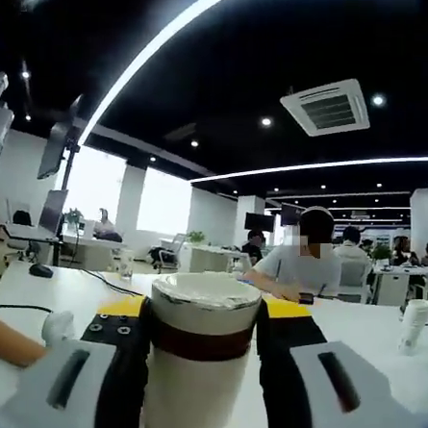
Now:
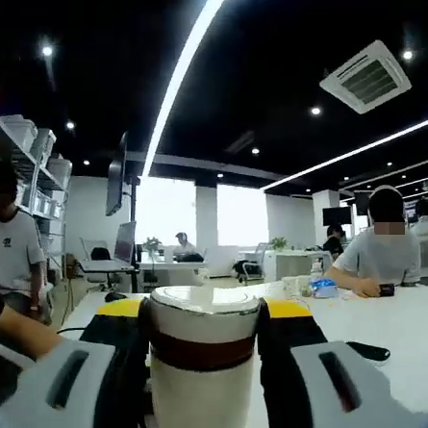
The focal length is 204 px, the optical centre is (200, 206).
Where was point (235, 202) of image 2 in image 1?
[161, 188]
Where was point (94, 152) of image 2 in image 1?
[40, 109]
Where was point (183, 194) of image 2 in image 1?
[112, 170]
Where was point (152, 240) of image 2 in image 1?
[74, 212]
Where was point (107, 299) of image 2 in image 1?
[31, 271]
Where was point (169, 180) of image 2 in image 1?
[103, 153]
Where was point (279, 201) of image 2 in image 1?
[204, 196]
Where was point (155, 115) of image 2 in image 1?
[108, 86]
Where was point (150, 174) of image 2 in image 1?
[85, 143]
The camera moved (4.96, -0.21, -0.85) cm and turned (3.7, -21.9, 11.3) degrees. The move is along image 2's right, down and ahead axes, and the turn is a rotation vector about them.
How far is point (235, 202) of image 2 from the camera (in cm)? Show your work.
In image 1: (161, 188)
Lens distortion: small
With the camera's turn undone = (161, 188) rotated by (-3.7, 21.9, -11.3) degrees = (238, 202)
Parallax in x = 238 − 235 = 3 px, too small to triangulate
Depth by eye ≈ 526.2 cm
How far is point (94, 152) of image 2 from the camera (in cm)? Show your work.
In image 1: (40, 109)
Lens distortion: too large to triangulate
Depth by eye ≈ 380.8 cm
